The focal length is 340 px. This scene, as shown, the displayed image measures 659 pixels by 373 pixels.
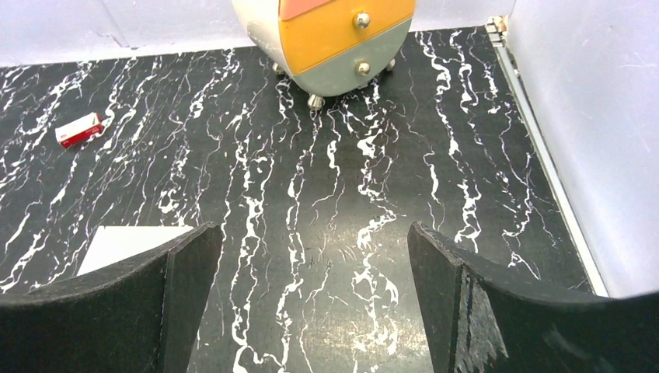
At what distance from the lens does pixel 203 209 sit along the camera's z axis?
47.4 centimetres

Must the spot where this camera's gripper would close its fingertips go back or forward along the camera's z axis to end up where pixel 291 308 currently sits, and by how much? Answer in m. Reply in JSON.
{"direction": "forward", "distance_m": 0.235}

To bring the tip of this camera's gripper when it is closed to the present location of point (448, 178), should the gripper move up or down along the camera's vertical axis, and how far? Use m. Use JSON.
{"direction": "up", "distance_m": 0.034}

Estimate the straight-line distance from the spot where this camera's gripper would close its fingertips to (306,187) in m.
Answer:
0.328

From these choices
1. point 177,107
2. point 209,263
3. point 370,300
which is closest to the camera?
point 209,263

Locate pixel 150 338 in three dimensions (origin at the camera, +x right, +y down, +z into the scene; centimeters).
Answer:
(-4.9, 4.0, 9.0)

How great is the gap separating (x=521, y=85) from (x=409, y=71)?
7.11 inches

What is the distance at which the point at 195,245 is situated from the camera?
0.121 meters

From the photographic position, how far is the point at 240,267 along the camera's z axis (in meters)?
0.419

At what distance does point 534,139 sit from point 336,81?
301mm

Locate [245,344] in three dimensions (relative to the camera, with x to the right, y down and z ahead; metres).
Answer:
(-0.093, 0.170, 0.368)

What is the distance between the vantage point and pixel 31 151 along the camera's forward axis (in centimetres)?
58.1

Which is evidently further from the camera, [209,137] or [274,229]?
[209,137]

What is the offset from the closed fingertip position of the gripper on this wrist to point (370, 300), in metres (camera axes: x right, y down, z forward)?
(0.053, 0.107, 0.232)

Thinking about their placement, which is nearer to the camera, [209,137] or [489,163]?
[489,163]

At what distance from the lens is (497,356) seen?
7.3cm

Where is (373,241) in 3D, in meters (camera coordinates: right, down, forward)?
(0.054, 0.064, 0.420)

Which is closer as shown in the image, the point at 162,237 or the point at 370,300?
the point at 370,300

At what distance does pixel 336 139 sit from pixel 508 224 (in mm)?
264

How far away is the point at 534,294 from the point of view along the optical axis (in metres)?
0.066

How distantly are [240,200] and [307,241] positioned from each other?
4.71 inches

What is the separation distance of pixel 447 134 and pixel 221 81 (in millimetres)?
419

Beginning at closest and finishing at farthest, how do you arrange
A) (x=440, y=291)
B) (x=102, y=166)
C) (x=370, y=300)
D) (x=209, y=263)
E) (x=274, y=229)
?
(x=440, y=291), (x=209, y=263), (x=370, y=300), (x=274, y=229), (x=102, y=166)

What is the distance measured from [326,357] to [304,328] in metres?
0.039

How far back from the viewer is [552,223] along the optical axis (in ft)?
1.334

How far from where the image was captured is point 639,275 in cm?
34.2

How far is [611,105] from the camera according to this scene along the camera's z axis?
380 mm
